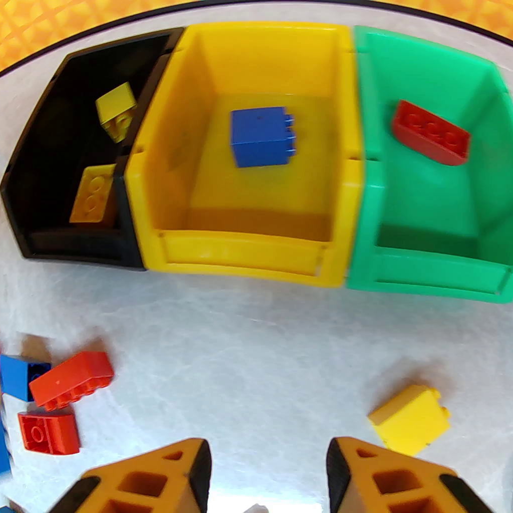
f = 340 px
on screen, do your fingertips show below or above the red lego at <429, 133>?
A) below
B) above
A) below
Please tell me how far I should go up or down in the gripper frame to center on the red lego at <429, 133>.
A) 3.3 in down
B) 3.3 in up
B) 3.3 in up
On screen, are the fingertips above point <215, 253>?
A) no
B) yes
A) no
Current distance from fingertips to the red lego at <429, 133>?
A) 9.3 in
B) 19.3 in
A) 9.3 in
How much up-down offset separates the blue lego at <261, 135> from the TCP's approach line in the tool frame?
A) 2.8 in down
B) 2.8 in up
B) 2.8 in up
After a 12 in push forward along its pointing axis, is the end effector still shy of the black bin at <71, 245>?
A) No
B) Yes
A) No
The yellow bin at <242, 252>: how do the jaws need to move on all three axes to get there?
0.5 in to the left, 0.4 in up, 4.5 in forward
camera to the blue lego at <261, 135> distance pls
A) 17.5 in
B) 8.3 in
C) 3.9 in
B) 8.3 in
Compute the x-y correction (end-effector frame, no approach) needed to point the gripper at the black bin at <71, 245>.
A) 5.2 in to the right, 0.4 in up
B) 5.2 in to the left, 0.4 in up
B) 5.2 in to the left, 0.4 in up
